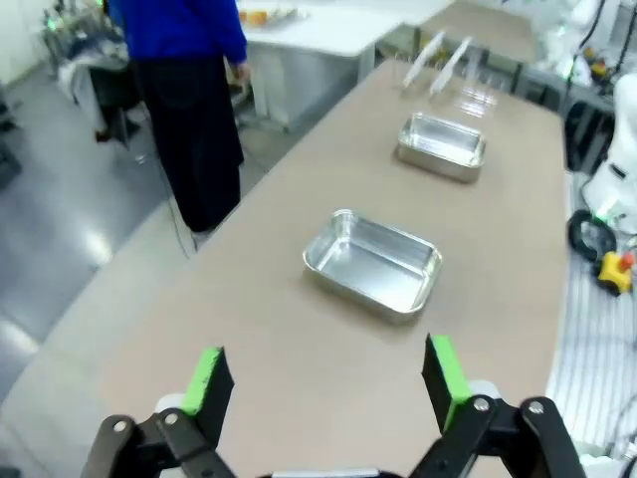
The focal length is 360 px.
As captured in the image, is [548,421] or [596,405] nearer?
[548,421]

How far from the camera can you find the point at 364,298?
499 mm

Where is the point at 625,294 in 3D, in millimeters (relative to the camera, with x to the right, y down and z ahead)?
(752, 122, 651)

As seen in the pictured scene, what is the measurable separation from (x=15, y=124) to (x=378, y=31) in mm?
4065

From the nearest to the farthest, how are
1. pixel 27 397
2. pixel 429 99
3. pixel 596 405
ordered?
pixel 596 405, pixel 429 99, pixel 27 397

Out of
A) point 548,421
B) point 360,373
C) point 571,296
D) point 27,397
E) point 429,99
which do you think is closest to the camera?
point 548,421

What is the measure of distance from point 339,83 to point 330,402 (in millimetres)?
2667

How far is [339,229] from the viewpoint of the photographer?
60.0 centimetres

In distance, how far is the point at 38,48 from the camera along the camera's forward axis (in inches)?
128.77

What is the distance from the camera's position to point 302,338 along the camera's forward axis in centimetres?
49.5

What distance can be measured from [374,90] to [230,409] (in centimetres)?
86.1

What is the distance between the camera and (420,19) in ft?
5.071

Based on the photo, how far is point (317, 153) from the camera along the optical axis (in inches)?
29.69

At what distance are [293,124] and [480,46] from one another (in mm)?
1375

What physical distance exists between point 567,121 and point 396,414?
7.526 feet

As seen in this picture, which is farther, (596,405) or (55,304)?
(55,304)

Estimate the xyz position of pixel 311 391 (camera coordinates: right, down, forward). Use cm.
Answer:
(-1.0, 19.2, 44.6)

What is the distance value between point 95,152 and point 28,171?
748 mm

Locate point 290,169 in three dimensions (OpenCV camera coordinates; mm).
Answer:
(-58, -151, 722)

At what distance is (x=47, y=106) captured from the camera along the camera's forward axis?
3.077 metres

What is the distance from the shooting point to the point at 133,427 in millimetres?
85

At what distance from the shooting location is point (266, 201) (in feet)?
2.185
